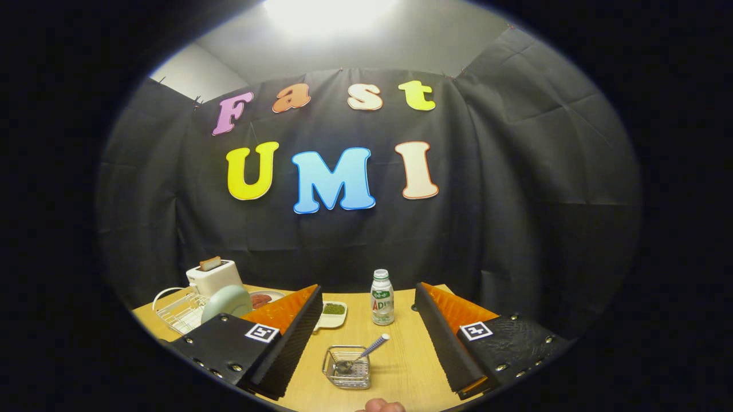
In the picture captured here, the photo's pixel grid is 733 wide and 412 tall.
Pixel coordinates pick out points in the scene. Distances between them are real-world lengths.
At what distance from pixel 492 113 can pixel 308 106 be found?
86.2 centimetres

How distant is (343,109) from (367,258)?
770 millimetres

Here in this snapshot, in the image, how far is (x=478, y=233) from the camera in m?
0.739

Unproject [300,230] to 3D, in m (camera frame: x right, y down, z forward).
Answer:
(-0.291, 0.082, 0.727)

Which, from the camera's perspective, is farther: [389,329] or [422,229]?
[422,229]

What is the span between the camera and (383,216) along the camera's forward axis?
0.754 meters

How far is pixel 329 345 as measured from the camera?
0.340 meters

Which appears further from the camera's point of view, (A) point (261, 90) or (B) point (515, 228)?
(A) point (261, 90)

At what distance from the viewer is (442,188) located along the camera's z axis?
0.766 metres

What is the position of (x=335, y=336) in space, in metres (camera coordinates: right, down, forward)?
(-0.095, 0.371, 0.383)

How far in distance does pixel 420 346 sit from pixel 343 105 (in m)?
1.054

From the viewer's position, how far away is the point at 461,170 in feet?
2.487

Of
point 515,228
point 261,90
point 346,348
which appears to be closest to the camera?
point 346,348

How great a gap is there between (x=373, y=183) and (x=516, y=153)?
24.59 inches

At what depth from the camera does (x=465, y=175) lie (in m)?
0.755

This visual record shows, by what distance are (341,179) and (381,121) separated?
0.364 meters

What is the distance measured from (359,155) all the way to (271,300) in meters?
0.736

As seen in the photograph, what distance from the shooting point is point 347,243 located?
0.745 m

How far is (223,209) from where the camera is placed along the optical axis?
0.686 m

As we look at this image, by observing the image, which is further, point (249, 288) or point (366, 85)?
point (366, 85)

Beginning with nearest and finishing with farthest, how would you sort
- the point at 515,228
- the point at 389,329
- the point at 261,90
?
1. the point at 389,329
2. the point at 515,228
3. the point at 261,90

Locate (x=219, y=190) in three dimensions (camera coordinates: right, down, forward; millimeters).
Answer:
(-740, -130, 681)

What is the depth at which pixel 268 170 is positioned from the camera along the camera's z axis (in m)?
0.709
